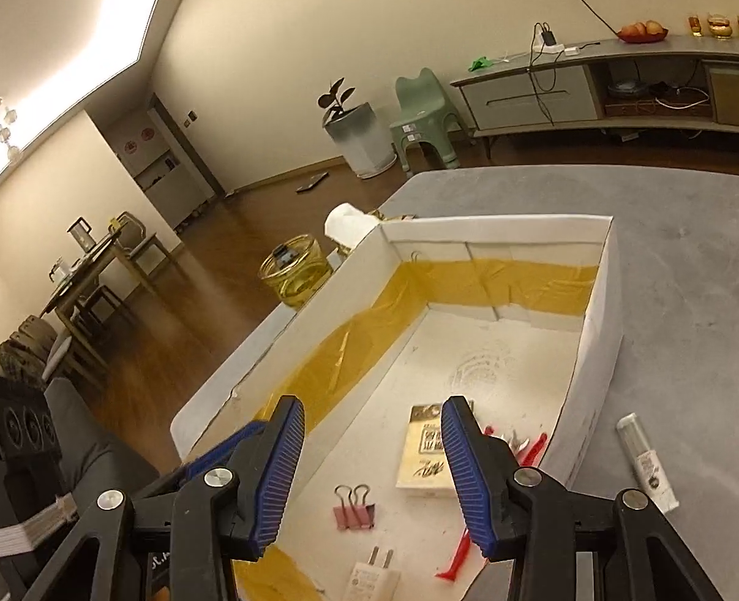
Question: Estimate the distance between the camera and the surface at (540, 152). Report lengths in m. Just the number.
Answer: 1.54

Question: depth from camera for the surface at (210, 225)
Report lengths in m. Just the number.
Answer: 4.12

Question: Give an estimate of the distance between the surface at (540, 152) and the surface at (210, 225). Report lengths in m. Just the number.
Answer: 3.72

